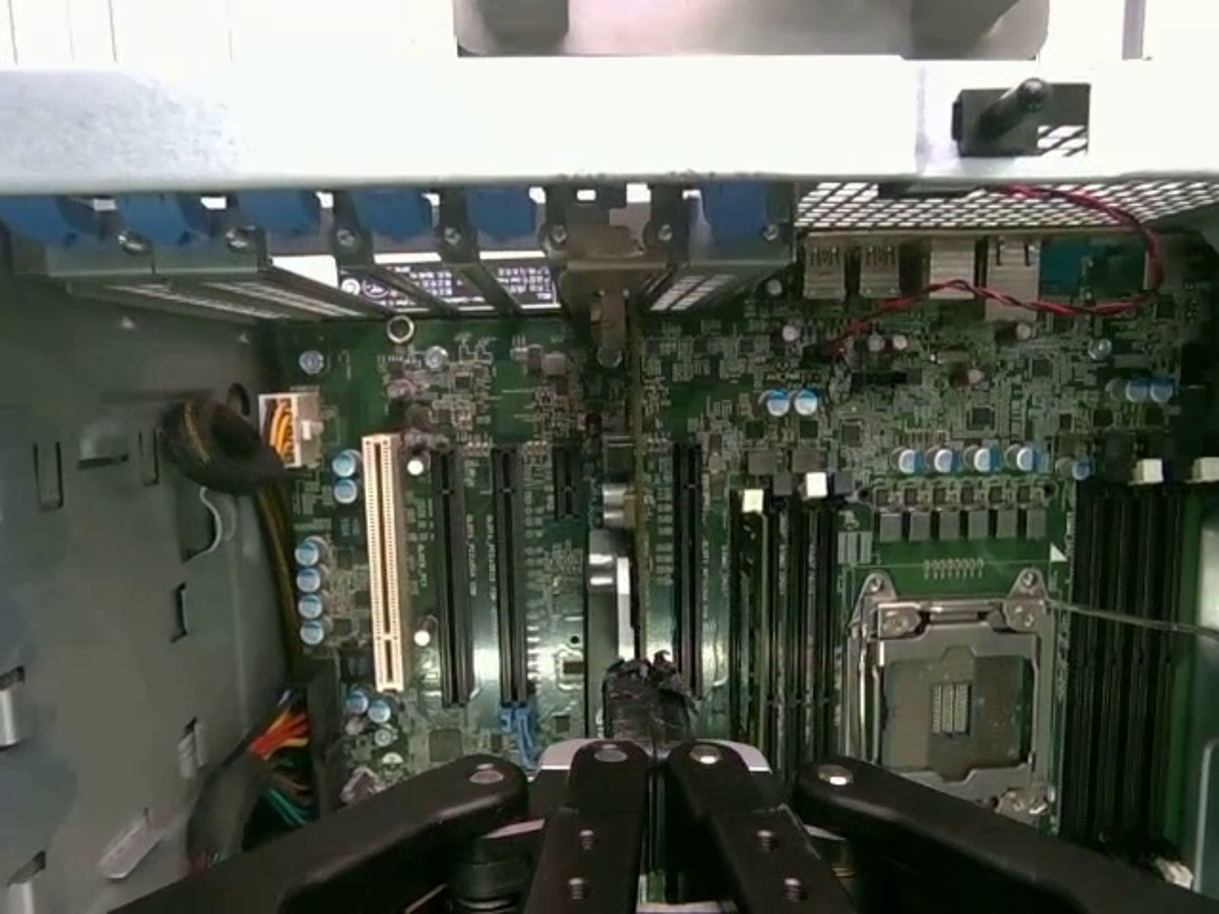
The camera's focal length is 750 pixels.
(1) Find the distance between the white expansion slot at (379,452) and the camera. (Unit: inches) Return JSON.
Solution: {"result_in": 9.6}
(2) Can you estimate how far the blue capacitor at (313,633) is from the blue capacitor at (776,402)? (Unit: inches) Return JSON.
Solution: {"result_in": 6.8}
